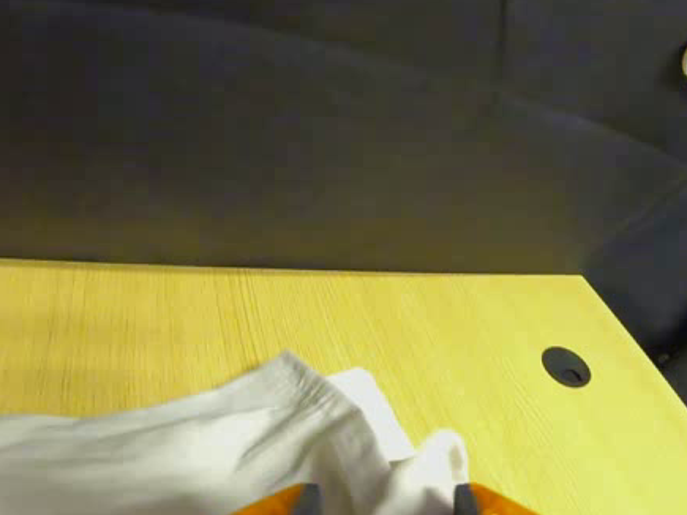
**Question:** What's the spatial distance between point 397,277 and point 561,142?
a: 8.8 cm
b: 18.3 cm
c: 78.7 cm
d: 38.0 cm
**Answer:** b

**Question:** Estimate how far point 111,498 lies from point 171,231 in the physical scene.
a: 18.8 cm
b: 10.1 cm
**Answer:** a

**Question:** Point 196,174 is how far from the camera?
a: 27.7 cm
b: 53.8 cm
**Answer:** a

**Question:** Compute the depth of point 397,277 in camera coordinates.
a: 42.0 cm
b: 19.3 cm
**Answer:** a

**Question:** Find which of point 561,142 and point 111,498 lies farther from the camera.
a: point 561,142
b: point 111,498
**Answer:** a

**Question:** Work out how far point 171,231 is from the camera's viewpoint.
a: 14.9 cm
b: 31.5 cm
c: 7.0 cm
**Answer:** b

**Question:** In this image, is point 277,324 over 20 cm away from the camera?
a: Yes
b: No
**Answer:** a

